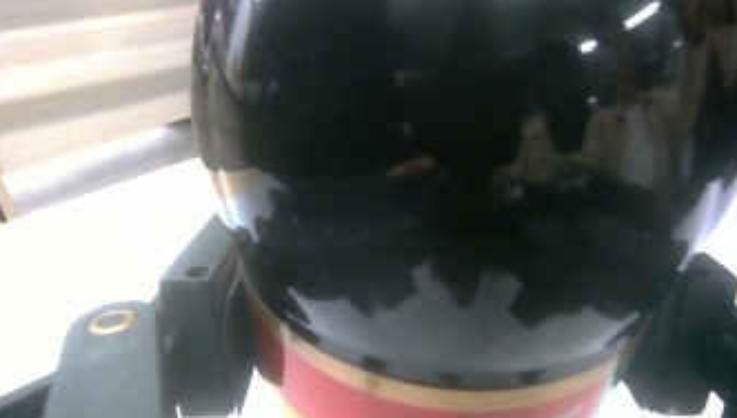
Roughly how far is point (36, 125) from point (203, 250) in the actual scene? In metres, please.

About 1.441 m

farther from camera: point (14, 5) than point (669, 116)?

Yes

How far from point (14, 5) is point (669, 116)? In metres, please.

About 1.432 m

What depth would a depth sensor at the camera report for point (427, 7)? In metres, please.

About 0.042 m

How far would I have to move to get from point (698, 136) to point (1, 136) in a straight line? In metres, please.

About 1.484 m

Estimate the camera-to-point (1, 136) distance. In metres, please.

About 1.186 m

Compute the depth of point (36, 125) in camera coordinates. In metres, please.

About 1.243 m

